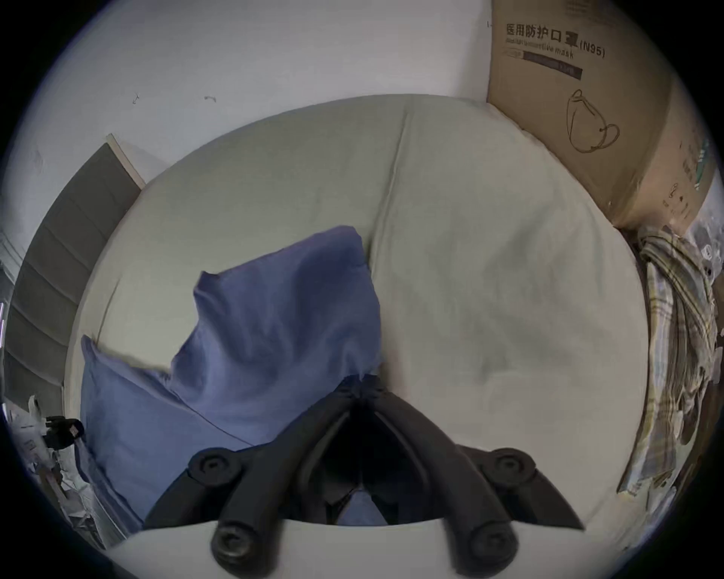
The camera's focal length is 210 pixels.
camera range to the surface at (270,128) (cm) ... 42
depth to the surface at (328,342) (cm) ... 16
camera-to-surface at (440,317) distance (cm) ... 15
